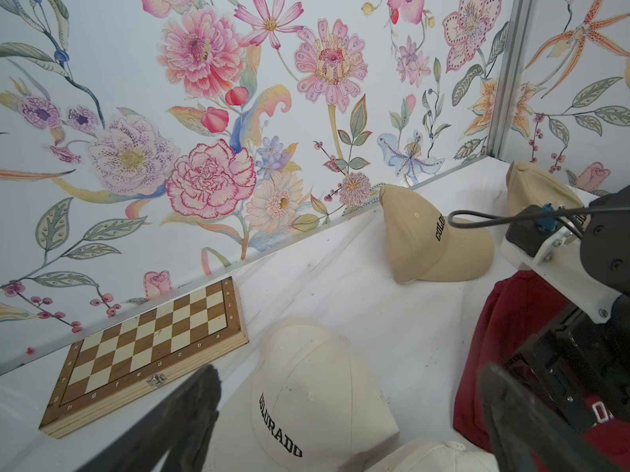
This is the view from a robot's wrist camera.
- For the next grasp on the tan cap at 439,253, shift left or shift right?
- Right.
- Is the tan cap at 439,253 beyond where the jaws end up after a 200 millimetres advance along their pointing direction? (Y/N)
- Y.
